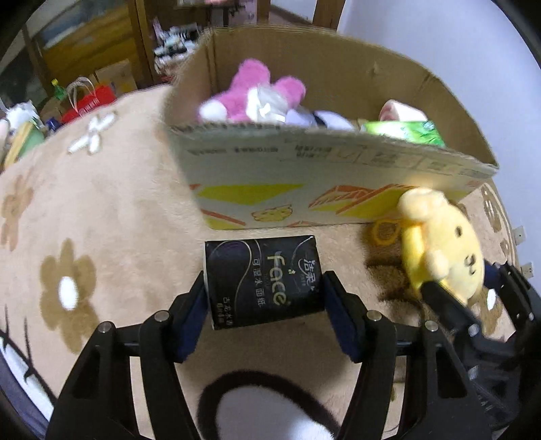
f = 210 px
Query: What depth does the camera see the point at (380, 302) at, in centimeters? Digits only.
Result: 15
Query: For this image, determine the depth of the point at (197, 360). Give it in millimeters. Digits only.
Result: 125
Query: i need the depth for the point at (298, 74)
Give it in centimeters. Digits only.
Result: 17
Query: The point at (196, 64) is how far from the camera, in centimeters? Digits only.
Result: 10
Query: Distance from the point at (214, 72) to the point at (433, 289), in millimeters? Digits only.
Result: 238
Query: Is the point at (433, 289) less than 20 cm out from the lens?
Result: Yes.
